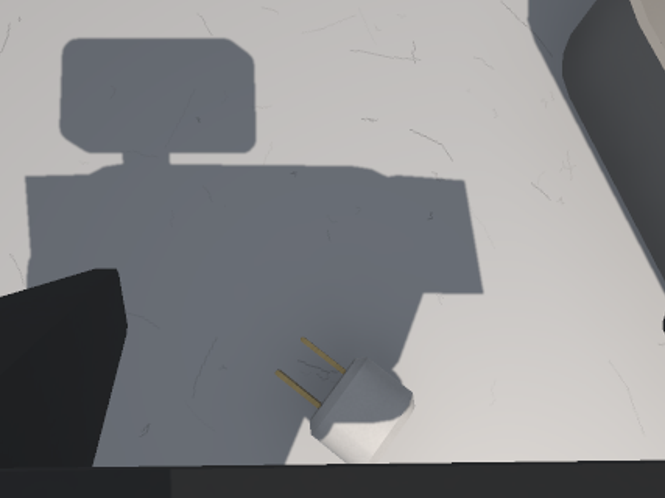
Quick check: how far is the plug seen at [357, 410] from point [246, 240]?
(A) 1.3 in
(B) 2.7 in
(B)
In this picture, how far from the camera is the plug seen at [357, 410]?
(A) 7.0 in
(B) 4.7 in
(A)
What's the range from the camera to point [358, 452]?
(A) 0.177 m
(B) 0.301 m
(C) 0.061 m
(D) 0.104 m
(A)
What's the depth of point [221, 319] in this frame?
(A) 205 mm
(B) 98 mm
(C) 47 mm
(A)
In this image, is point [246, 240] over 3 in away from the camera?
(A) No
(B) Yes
(B)
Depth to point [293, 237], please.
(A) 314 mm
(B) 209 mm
(B)
